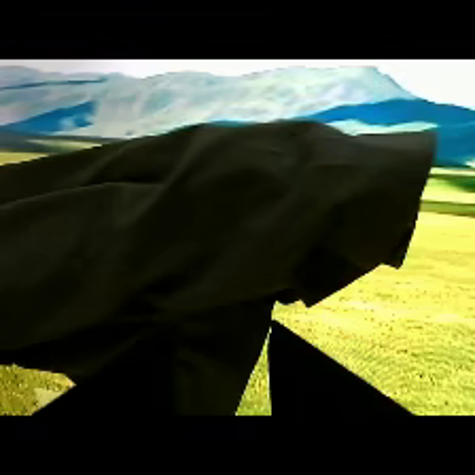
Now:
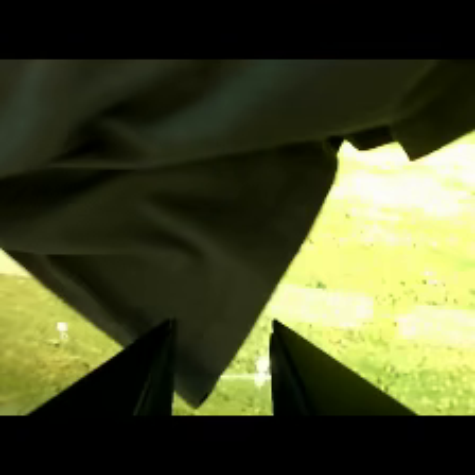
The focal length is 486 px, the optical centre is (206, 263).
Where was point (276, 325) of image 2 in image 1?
on the gripper
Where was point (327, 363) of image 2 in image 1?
on the gripper
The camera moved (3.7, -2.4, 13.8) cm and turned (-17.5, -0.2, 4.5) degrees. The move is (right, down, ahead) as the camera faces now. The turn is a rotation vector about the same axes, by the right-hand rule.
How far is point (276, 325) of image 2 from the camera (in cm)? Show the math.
Match in image 1: it moves with the camera, so can't triangulate
Estimated depth ≈ 16.1 cm
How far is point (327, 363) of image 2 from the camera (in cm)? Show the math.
Match in image 1: it moves with the camera, so can't triangulate
Estimated depth ≈ 12.9 cm
